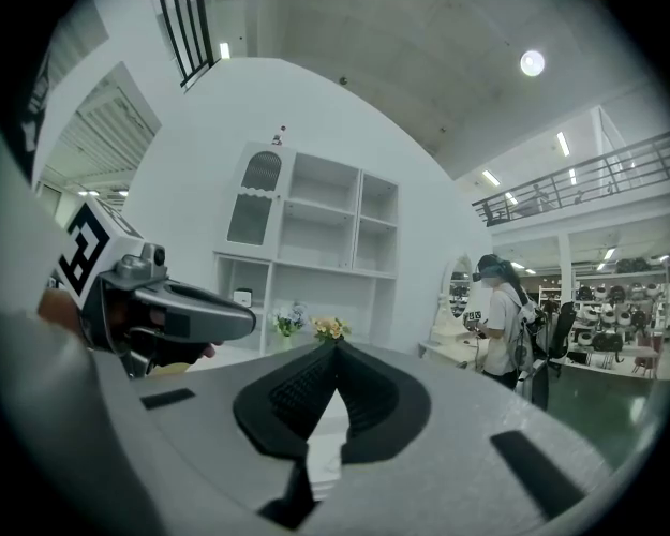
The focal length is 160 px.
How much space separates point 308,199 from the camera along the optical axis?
1042 mm

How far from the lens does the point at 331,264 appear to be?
1068 millimetres

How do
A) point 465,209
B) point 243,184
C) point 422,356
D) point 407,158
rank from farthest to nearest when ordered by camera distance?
point 465,209, point 407,158, point 422,356, point 243,184

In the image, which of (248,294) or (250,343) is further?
(250,343)

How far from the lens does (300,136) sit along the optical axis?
3.340 feet

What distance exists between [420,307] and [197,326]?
1454mm

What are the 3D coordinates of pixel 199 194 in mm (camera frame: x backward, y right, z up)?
(-812, -877, 468)

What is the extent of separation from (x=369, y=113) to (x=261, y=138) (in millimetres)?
1148

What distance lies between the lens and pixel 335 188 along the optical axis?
1.096 metres

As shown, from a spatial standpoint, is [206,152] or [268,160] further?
[206,152]

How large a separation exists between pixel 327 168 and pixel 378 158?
606 millimetres

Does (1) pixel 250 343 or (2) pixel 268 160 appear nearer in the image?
(2) pixel 268 160

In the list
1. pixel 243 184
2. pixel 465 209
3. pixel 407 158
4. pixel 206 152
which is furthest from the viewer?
pixel 465 209

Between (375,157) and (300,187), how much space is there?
0.730 m

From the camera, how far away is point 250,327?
0.135 m

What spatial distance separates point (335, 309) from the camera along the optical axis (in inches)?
42.29

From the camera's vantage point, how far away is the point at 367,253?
3.759 feet

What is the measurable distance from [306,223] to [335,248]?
253mm

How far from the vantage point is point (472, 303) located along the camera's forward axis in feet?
4.616

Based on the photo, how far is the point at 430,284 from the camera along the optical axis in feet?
4.251

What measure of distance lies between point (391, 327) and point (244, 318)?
0.938 m

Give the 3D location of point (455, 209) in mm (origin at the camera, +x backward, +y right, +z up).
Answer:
(-1469, 1319, 634)

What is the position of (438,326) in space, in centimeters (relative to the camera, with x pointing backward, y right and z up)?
(-127.1, 93.5, -53.4)
